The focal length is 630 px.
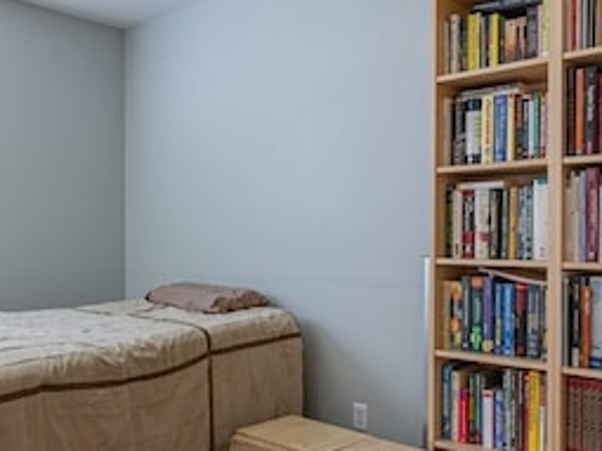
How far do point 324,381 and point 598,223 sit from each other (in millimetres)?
1343

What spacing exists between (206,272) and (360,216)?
0.99 metres

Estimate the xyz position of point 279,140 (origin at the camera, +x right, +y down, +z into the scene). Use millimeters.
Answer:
(-131, -405, 3109)

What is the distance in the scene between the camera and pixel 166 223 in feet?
11.8

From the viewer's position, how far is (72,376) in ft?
6.47

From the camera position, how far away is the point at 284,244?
308cm

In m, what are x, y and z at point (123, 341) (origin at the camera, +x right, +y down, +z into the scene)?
(-0.67, 0.43, 2.23)

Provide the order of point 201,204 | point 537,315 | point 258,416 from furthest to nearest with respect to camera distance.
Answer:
point 201,204 → point 258,416 → point 537,315

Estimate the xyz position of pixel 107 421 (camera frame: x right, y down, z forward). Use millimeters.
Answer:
(-680, 684, 2062)

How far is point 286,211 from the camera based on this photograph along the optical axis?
121 inches

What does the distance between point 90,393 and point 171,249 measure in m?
1.61

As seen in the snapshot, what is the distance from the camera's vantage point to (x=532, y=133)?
2236 millimetres

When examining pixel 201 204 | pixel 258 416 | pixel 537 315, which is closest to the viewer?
pixel 537 315

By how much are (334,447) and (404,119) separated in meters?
1.34

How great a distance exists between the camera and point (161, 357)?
7.45ft

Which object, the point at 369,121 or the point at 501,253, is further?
the point at 369,121

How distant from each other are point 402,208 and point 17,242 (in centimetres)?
201

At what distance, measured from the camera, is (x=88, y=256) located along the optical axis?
11.7 ft

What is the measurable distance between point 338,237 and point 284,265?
0.34 metres

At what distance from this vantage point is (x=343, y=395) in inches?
112

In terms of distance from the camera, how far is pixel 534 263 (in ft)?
7.07

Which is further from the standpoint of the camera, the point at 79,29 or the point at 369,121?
the point at 79,29

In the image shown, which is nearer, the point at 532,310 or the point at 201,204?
the point at 532,310
